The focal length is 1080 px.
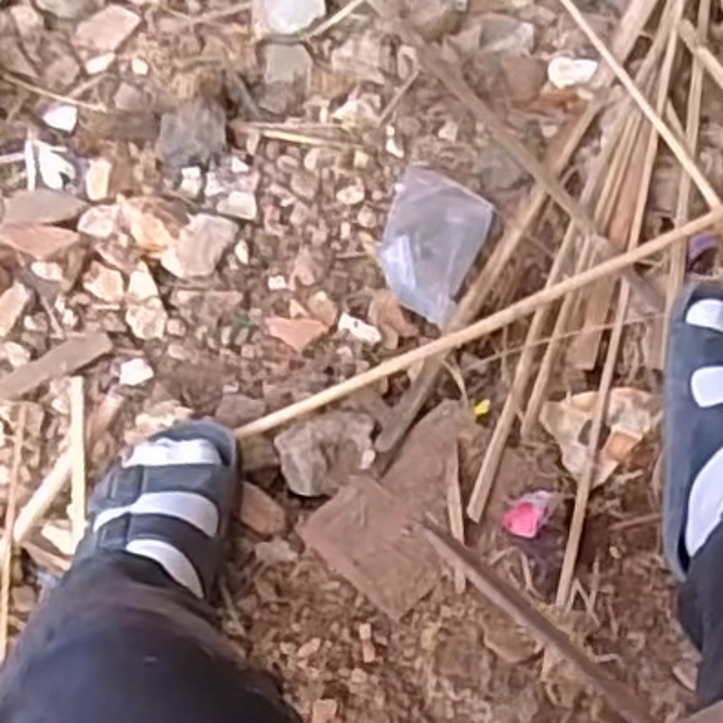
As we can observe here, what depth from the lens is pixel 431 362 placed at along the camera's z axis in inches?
41.64

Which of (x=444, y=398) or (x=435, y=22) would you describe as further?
(x=435, y=22)

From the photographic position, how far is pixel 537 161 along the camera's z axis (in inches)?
47.17

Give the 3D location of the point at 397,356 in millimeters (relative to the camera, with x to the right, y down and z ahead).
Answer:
(37, -3, 1080)

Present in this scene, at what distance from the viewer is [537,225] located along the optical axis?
3.887 feet

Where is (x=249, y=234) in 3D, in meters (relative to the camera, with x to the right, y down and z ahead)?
(-0.117, -0.131, 1.189)

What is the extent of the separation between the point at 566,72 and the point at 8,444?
76.0 cm

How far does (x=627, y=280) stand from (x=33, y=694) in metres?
0.766

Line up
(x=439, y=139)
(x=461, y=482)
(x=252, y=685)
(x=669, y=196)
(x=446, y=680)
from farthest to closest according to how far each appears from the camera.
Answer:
(x=439, y=139), (x=669, y=196), (x=461, y=482), (x=446, y=680), (x=252, y=685)

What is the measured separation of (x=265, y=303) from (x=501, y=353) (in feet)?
0.818

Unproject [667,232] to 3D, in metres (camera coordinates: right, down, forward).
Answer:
(0.314, -0.130, 1.107)

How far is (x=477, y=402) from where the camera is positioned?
1.025m

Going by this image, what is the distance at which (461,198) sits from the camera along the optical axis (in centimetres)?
121.1

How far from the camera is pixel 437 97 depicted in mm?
1304

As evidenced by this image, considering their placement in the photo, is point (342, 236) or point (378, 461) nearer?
point (378, 461)

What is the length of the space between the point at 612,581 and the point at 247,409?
38.9 cm

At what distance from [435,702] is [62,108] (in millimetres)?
873

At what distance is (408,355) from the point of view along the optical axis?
3.487ft

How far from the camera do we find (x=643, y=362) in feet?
3.367

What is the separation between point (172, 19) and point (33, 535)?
78.3cm

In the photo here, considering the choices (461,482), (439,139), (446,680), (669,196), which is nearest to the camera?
(446,680)

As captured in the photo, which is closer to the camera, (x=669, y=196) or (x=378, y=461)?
(x=378, y=461)

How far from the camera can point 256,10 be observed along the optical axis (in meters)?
1.416
